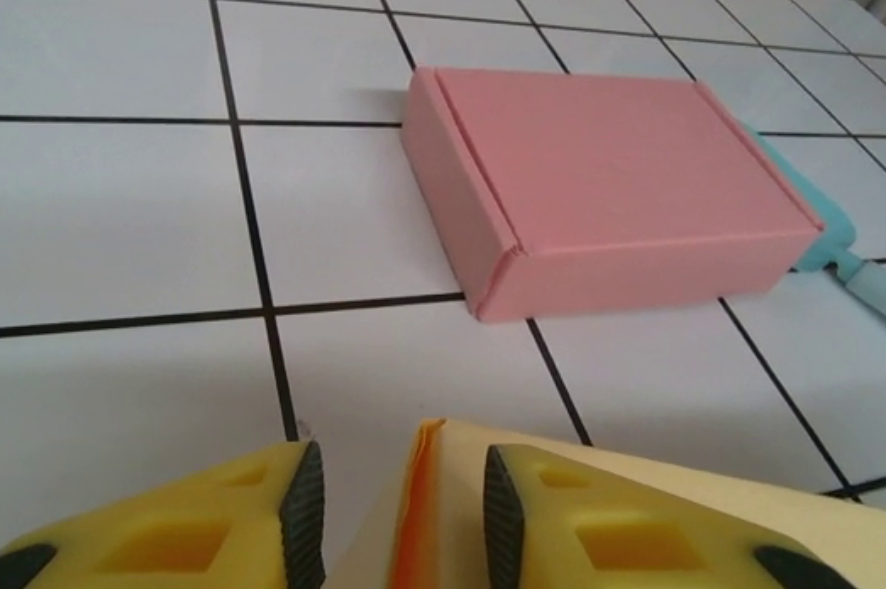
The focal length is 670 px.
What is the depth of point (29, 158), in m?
0.251
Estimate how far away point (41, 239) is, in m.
0.229
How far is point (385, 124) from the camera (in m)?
0.318
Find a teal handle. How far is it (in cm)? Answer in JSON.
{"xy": [869, 281], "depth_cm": 31.6}
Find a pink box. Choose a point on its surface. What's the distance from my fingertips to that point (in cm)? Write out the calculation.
Where the fingertips would meet: pixel (405, 474), depth: about 9.4 cm
Pink box: pixel (585, 193), depth: about 25.4 cm
Ahead = object depth - fingertip depth = 25.4 - 9.4 = 16.0 cm
Right of the fingertips: about 7.1 cm
Down from the fingertips: about -4.8 cm
Straight-line distance = sqrt(ahead^2 + right^2 + down^2) = sqrt(16.0^2 + 7.1^2 + (-4.8)^2) = 18.2 cm
